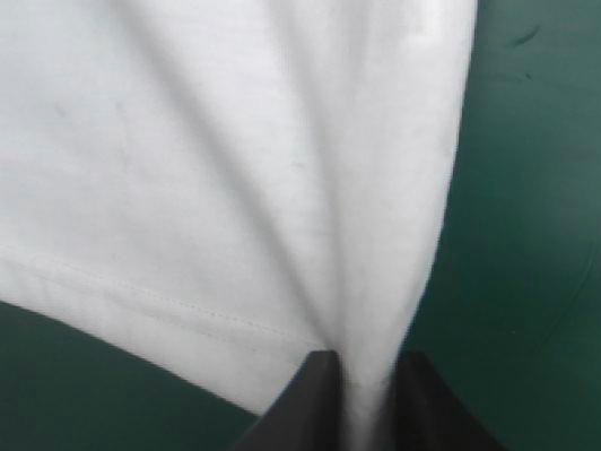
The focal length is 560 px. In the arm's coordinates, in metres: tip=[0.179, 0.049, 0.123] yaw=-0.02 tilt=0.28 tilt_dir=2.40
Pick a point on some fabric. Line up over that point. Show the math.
Fabric: at (227, 170)
Where the gripper would land: (397, 325)
Gap right in the picture ≈ -0.052 m
Gap up in the picture ≈ 0.045 m
Picture right, in the arm's axes = (cos(yaw), sin(yaw)) = (cos(-0.02), sin(-0.02)) = (1.000, -0.020)
Picture up, in the arm's axes = (-sin(yaw), cos(yaw)) = (0.020, 1.000)
Move = gap right · picture right + gap up · picture up = -0.052 · (1.000, -0.020) + 0.045 · (0.020, 1.000) = (-0.051, 0.046) m
Goal = tip + move = (0.179, 0.049) + (-0.051, 0.046) = (0.128, 0.095) m
Length of the move = √((-0.051)² + 0.046²) = 0.069 m
Lined up before the move (within 0.02 m)? 0.069 ≥ 0.02, so no
